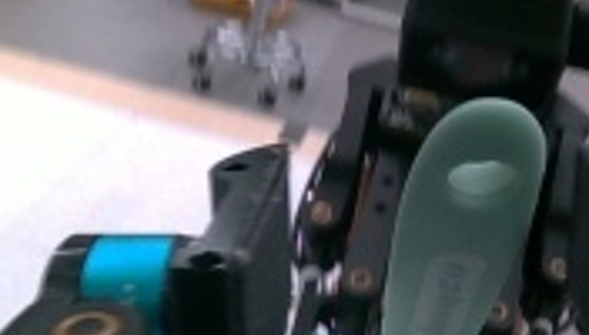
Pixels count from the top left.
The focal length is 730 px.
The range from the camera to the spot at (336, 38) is 311.5 cm.
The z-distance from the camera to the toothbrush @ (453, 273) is 12.5 cm.
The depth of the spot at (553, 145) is 19.9 cm.
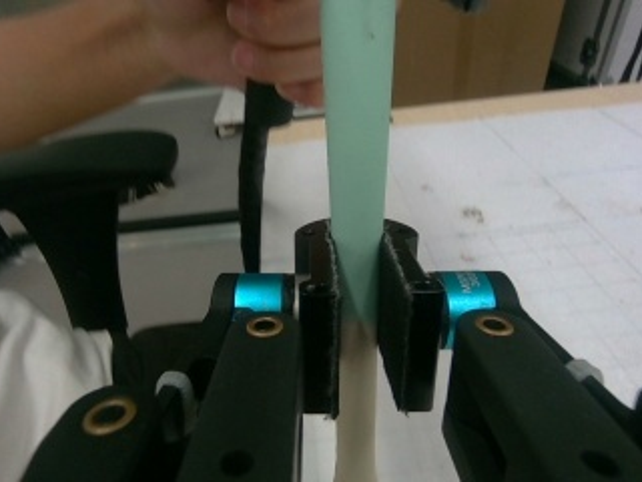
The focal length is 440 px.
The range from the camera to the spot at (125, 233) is 140.9 cm.
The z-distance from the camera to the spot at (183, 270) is 125.5 cm.
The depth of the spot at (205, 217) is 143.2 cm.
